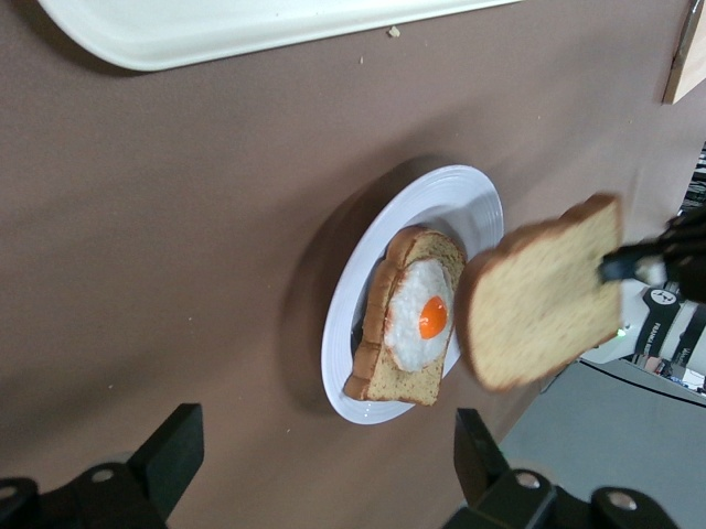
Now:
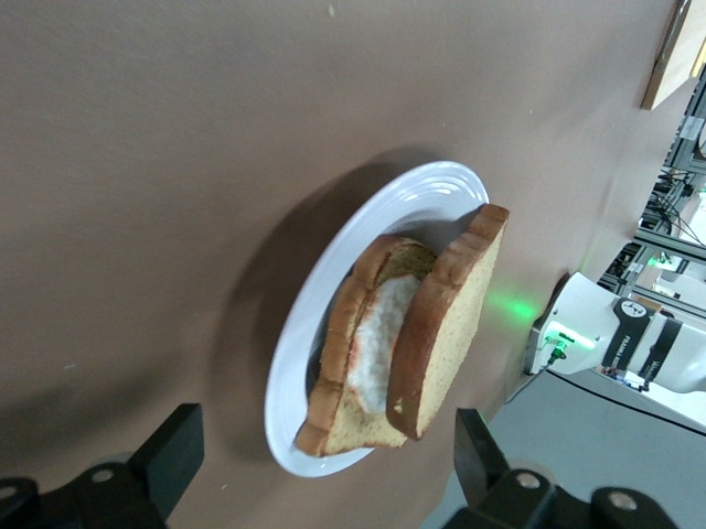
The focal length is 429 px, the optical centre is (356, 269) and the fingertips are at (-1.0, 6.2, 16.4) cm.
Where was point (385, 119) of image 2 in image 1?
[407, 135]
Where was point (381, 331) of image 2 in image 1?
[409, 302]
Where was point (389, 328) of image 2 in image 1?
[416, 300]
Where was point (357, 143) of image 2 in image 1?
[386, 155]
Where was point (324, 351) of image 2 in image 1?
[365, 319]
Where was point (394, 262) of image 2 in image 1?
[419, 248]
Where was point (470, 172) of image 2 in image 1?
[481, 174]
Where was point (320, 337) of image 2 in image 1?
[361, 309]
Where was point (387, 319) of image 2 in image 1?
[414, 293]
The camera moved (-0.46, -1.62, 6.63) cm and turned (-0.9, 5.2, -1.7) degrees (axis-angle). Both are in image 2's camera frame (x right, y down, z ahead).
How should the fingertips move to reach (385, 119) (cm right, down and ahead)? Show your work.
In image 1: (407, 135)
Lens distortion: small
Without the rotation = (407, 135) rotated by (0.9, -5.2, 1.7) degrees = (372, 130)
Shift in x = 372 - 385 = -13 px
Pixels from centre = 372 - 356 = 16 px
Depth = (focal length * move right - pixels from centre * move ahead) / shift = (429 * (-0.46) - 16 * 6.63) / (-13) = (-197.34 - 106.08) / (-13) = -303.42 / (-13) = 23.3 cm
Right of the camera = (x - centre x) * depth / focal length = (385 - 356) * 23.3 / 429 = 1.6 cm
Down from the camera = (y - centre y) * depth / focal length = (119 - 269) * 23.3 / 429 = -8.1 cm
From the fingertips = (right, down, depth) - fingertips = (1.6, -8.1, 23.3) - (-1.0, 6.2, 16.4) = (2.6, -14.3, 6.9) cm
Is that point where the fingertips would close? no
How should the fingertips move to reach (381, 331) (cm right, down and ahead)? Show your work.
In image 1: (409, 302)
Lens distortion: small
Without the rotation = (409, 302) rotated by (0.9, -5.2, 1.7) degrees = (369, 296)
Shift in y = 296 - 331 = -35 px
Pixels from centre = 296 - 269 = 27 px
Depth = (focal length * move down - pixels from centre * move ahead) / shift = (429 * (-1.62) - 27 * 6.63) / (-35) = (-694.98 - 179.01) / (-35) = -873.99 / (-35) = 25.0 cm
Right of the camera = (x - centre x) * depth / focal length = (381 - 356) * 25.0 / 429 = 1.5 cm
Down from the camera = (y - centre y) * depth / focal length = (331 - 269) * 25.0 / 429 = 3.6 cm
From the fingertips = (right, down, depth) - fingertips = (1.5, 3.6, 25.0) - (-1.0, 6.2, 16.4) = (2.5, -2.6, 8.6) cm
Is that point where the fingertips would close? no
